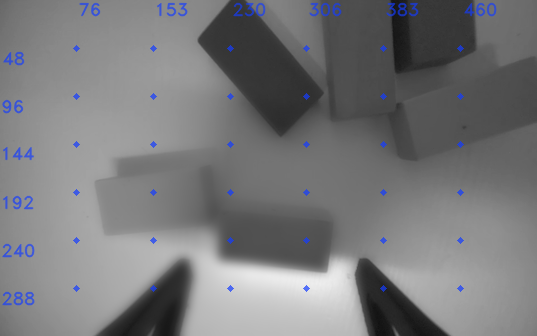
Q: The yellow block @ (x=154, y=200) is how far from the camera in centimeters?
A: 10.0 cm
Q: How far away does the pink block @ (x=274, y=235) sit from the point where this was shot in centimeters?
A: 10.0 cm
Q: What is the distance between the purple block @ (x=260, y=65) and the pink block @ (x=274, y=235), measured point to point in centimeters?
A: 8.1 cm
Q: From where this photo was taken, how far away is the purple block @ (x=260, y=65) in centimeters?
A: 9.1 cm
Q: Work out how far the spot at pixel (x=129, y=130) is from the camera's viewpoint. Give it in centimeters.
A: 11.0 cm
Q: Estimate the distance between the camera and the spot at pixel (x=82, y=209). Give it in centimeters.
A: 11.6 cm
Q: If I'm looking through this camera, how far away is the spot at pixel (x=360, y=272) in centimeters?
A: 9.8 cm
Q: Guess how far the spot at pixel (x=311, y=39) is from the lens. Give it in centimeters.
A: 10.1 cm
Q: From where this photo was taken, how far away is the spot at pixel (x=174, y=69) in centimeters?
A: 10.5 cm
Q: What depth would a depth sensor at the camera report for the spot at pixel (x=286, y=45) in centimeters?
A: 10.2 cm
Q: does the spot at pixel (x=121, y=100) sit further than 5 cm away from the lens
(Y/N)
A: Y
